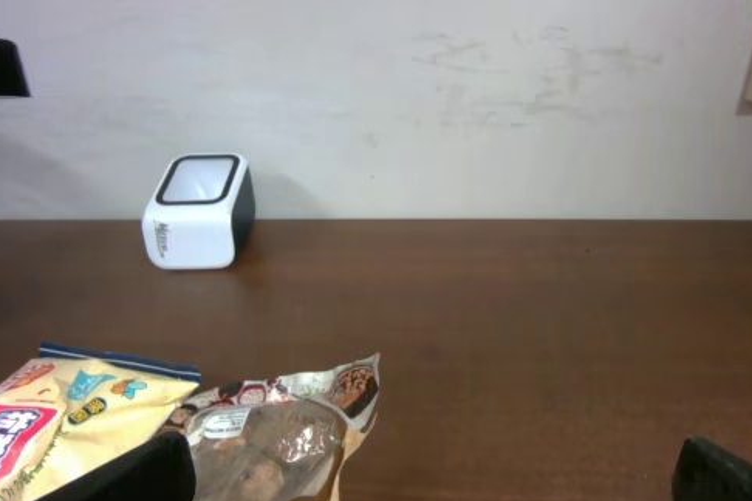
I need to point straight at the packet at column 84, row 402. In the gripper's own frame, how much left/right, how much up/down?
20.8 centimetres to the left, then 12.0 centimetres down.

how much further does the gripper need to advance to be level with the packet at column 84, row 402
Approximately 16.4 centimetres.

